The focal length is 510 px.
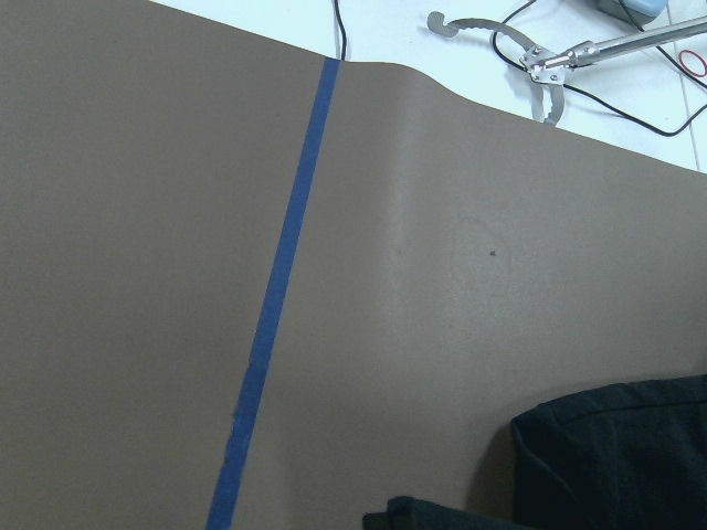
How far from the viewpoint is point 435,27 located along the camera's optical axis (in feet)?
1.738

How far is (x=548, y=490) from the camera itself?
0.252 meters

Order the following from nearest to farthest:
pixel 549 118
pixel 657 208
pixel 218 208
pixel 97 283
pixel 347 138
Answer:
pixel 97 283, pixel 218 208, pixel 347 138, pixel 657 208, pixel 549 118

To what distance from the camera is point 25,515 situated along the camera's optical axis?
0.671ft

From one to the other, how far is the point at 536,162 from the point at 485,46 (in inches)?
10.10

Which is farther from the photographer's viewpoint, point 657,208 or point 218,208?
point 657,208

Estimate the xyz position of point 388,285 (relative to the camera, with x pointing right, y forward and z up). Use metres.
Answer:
(0.019, 0.285, -0.010)

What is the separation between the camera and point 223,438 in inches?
9.19

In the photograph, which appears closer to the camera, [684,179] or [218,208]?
[218,208]

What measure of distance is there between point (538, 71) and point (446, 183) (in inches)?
10.94

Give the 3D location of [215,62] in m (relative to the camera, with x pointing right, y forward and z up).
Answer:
(-0.086, 0.319, 0.128)

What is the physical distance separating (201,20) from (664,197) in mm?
339

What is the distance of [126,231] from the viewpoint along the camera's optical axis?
26.2 centimetres

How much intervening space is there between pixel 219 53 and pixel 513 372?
0.857ft

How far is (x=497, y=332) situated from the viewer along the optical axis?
0.289 m

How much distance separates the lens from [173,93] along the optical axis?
0.994ft

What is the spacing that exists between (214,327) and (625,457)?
224 mm

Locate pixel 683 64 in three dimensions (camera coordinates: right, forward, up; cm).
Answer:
(40.1, 62.2, 24.8)

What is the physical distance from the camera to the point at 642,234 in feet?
1.134

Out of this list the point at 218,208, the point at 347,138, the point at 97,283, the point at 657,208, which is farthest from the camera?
the point at 657,208

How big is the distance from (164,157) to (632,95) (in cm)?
52.6

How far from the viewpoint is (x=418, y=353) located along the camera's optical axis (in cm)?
27.3

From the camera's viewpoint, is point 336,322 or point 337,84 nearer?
point 336,322
